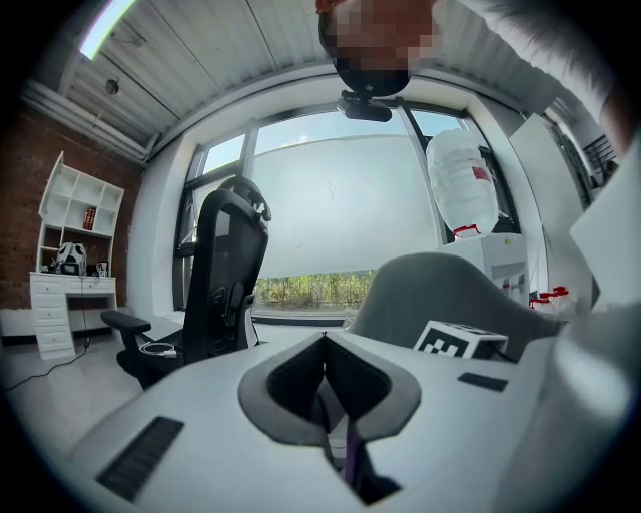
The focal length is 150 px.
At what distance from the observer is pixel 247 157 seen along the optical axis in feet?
4.21

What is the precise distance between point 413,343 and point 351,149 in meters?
1.46

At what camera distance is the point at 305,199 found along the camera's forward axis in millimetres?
1190

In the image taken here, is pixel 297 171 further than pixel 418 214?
Yes

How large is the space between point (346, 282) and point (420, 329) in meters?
0.82

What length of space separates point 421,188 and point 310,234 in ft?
3.20

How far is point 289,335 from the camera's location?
904mm

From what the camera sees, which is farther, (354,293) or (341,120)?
(341,120)

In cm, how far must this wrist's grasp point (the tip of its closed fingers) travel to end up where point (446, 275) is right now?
33.3

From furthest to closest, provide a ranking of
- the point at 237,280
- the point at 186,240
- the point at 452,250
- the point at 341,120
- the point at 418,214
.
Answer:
1. the point at 186,240
2. the point at 341,120
3. the point at 418,214
4. the point at 237,280
5. the point at 452,250

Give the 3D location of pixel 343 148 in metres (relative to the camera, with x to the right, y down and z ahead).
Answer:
(0.201, -0.984, 1.175)

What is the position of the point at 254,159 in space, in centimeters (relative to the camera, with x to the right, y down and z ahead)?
(-68.5, -102.8, 133.8)

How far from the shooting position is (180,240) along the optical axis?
1.36m

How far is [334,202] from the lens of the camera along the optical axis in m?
1.15

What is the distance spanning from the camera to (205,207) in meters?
0.31

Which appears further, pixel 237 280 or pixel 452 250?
pixel 237 280

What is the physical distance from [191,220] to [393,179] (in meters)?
2.20

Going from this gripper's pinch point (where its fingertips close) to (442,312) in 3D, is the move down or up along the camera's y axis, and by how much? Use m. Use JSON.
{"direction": "down", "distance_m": 0.066}

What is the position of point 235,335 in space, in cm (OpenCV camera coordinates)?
(-29.7, 27.0, 45.4)

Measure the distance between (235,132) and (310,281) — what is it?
206.1 cm

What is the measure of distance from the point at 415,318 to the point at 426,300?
0.05 metres

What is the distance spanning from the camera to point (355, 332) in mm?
250

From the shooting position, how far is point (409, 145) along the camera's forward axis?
107.2 centimetres

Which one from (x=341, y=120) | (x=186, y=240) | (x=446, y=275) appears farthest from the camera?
(x=186, y=240)

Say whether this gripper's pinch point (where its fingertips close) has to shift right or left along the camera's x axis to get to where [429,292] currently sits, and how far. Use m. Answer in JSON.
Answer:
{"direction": "right", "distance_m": 0.234}

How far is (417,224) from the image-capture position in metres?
1.02

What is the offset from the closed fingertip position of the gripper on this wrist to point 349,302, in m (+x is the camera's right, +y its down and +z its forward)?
(0.202, 0.272, 0.970)
